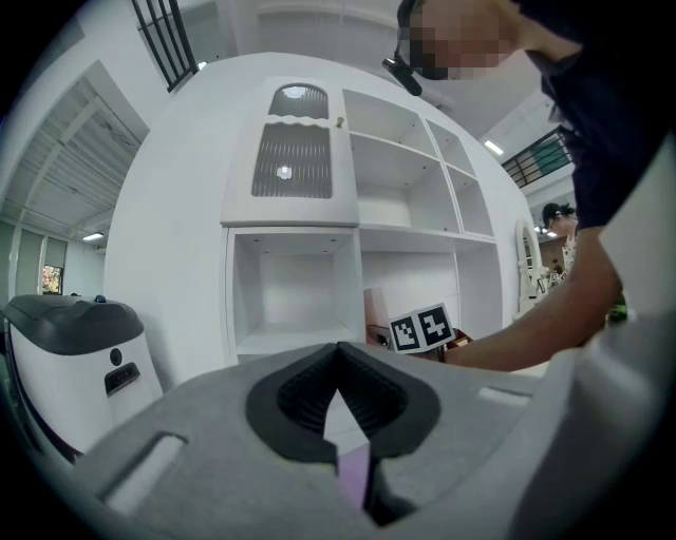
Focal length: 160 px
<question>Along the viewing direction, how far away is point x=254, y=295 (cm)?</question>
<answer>41.2 centimeters</answer>
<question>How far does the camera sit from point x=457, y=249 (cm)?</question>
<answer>66.8 centimeters</answer>
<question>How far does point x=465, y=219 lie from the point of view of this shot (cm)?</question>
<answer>67.4 centimeters</answer>
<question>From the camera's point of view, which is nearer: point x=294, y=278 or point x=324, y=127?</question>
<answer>point x=324, y=127</answer>
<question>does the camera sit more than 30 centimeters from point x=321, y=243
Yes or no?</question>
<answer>yes</answer>
